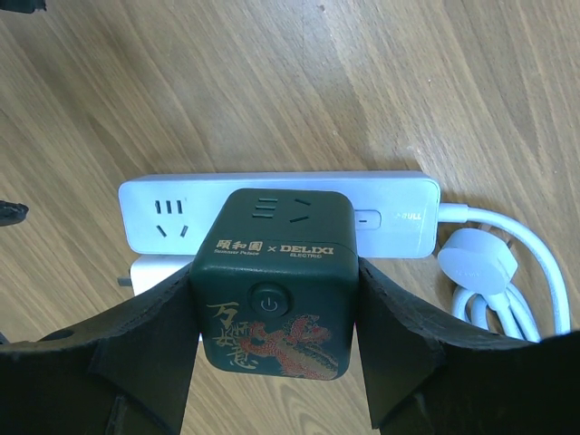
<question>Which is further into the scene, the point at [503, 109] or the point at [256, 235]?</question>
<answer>The point at [503, 109].</answer>
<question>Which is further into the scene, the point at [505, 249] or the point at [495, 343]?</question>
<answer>The point at [505, 249].</answer>
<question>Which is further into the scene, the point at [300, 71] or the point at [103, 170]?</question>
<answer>The point at [103, 170].</answer>
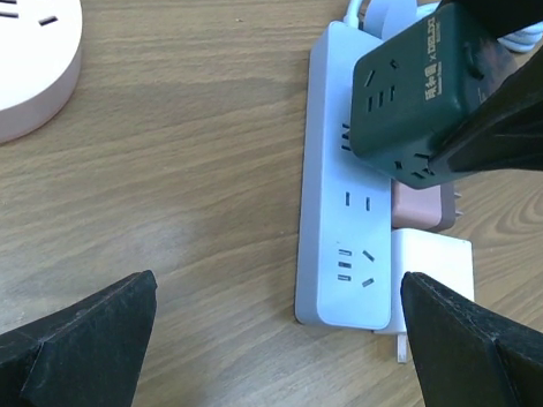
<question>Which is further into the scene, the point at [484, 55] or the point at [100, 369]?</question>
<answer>The point at [484, 55].</answer>
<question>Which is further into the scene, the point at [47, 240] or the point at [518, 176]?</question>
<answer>The point at [518, 176].</answer>
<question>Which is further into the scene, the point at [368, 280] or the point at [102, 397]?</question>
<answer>The point at [368, 280].</answer>
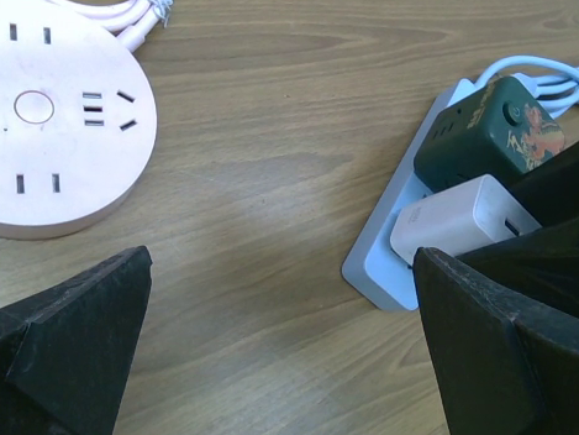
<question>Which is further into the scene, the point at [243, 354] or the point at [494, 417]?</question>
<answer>The point at [243, 354].</answer>
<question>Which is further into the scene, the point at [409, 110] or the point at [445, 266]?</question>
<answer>The point at [409, 110].</answer>
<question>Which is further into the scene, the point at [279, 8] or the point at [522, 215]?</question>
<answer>The point at [279, 8].</answer>
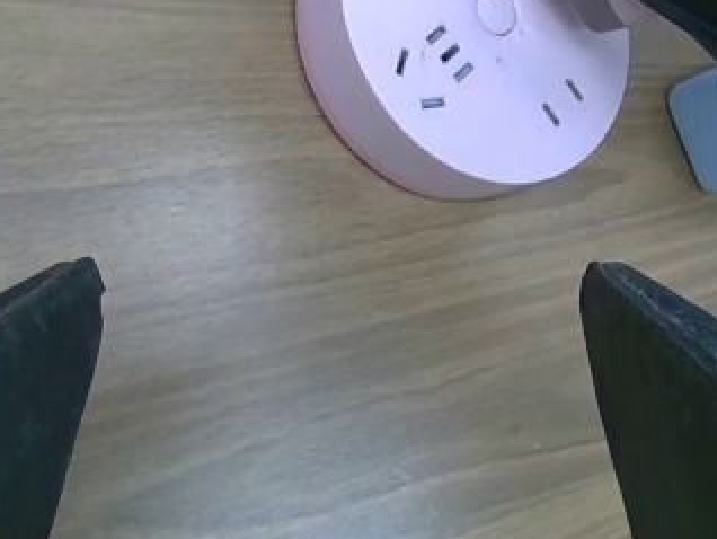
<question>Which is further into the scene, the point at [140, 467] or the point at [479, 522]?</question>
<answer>The point at [479, 522].</answer>
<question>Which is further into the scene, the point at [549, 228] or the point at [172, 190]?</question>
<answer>The point at [549, 228].</answer>
